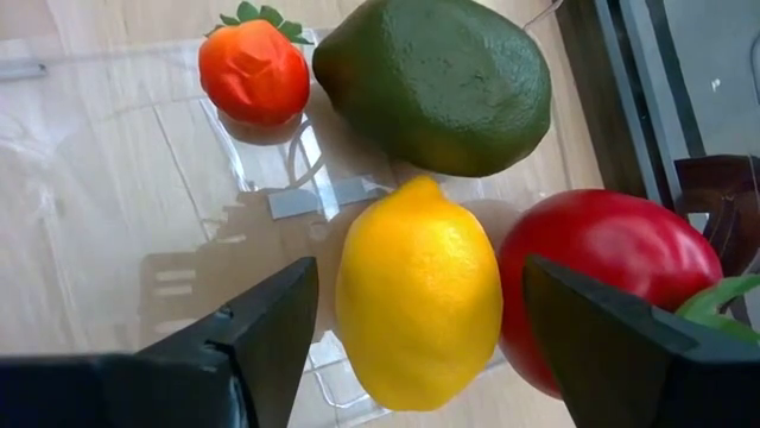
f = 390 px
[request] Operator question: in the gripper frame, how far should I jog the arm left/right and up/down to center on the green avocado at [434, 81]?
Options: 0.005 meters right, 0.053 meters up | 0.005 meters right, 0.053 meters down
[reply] 0.005 meters right, 0.053 meters up
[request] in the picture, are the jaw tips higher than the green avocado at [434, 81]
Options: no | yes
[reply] no
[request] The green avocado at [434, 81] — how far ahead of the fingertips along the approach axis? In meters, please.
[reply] 0.016 meters
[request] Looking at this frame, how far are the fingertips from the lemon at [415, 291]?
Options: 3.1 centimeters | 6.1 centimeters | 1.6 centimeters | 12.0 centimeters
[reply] 1.6 centimeters
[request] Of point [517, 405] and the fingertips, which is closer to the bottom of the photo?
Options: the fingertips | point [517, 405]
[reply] point [517, 405]
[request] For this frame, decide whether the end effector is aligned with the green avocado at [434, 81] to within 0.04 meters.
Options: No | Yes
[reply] No
